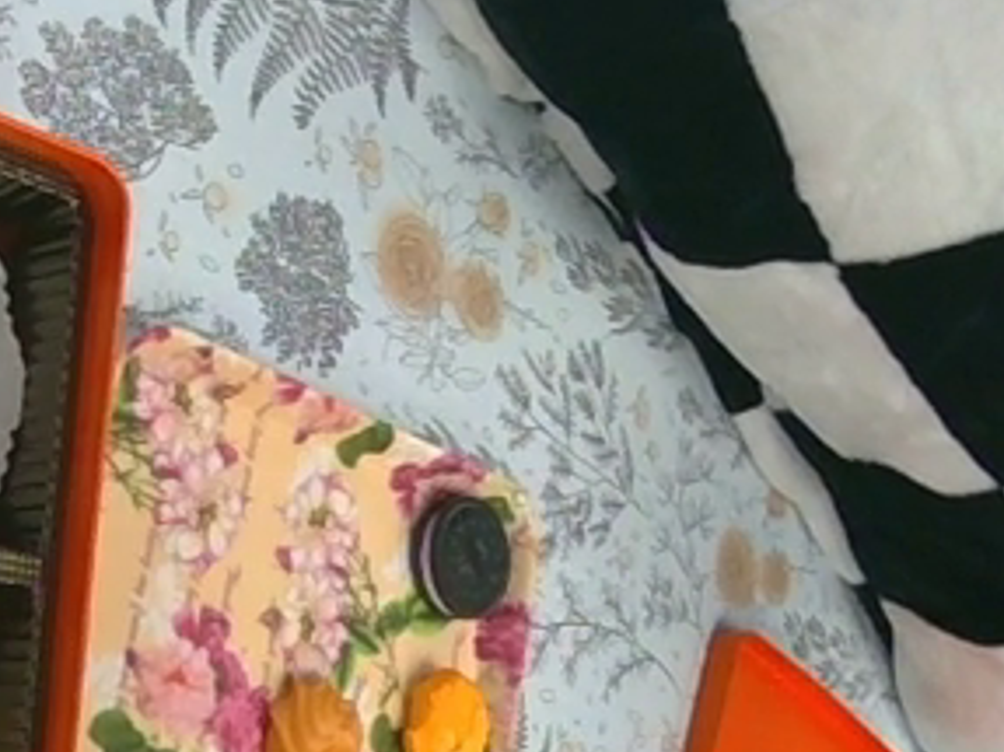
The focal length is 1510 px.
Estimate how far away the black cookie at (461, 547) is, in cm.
55.8
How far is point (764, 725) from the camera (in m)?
0.735
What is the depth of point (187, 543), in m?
0.478
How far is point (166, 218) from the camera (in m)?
0.478
